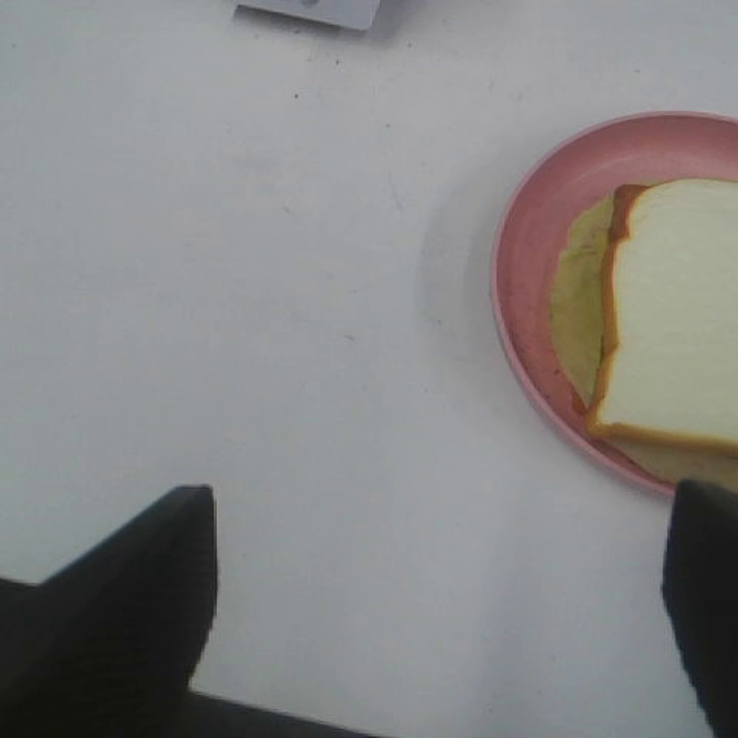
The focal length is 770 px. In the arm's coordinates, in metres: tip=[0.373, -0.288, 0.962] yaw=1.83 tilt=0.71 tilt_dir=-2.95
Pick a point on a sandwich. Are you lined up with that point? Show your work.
Sandwich: at (728, 322)
Spot straight below the gripper: (403, 583)
Gap right in the image: about 0.138 m
Gap up in the image: about 0.106 m
Image right, in the arm's axes = (cos(yaw), sin(yaw)) = (cos(1.83), sin(1.83)) = (-0.256, 0.967)
Image up, in the arm's axes = (-sin(yaw), cos(yaw)) = (-0.967, -0.256)
Move = gap right * image right + gap up * image up = 0.138 * (-0.256, 0.967) + 0.106 * (-0.967, -0.256) = (-0.138, 0.106) m
Target = tip + move = (0.373, -0.288) + (-0.138, 0.106) = (0.235, -0.182) m
Distance to move = sqrt((-0.138)^2 + 0.106^2) = 0.174 m
Lined up (within 0.02 m)? 0.174 >= 0.02, so no
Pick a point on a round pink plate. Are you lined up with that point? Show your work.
Round pink plate: at (535, 231)
Spot straight below the gripper: (403, 583)
Gap right in the image: about 0.065 m
Gap up in the image: about 0.169 m
Image right, in the arm's axes = (cos(yaw), sin(yaw)) = (cos(1.83), sin(1.83)) = (-0.256, 0.967)
Image up, in the arm's axes = (-sin(yaw), cos(yaw)) = (-0.967, -0.256)
Move = gap right * image right + gap up * image up = 0.065 * (-0.256, 0.967) + 0.169 * (-0.967, -0.256) = (-0.180, 0.020) m
Target = tip + move = (0.373, -0.288) + (-0.180, 0.020) = (0.193, -0.268) m
Distance to move = sqrt((-0.180)^2 + 0.020^2) = 0.181 m
Lined up (within 0.02 m)? 0.181 >= 0.02, so no
